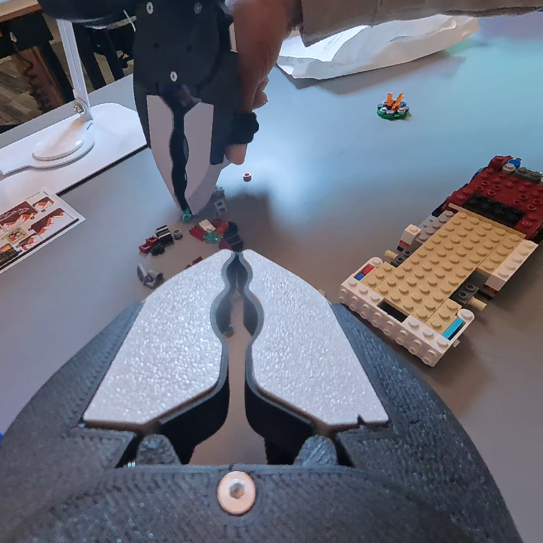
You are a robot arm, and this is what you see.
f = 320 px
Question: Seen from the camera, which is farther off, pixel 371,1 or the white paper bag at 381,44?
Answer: the white paper bag at 381,44

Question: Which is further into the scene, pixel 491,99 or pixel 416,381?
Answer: pixel 491,99

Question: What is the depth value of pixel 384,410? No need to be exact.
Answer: 7 cm

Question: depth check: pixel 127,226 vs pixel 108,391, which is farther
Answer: pixel 127,226

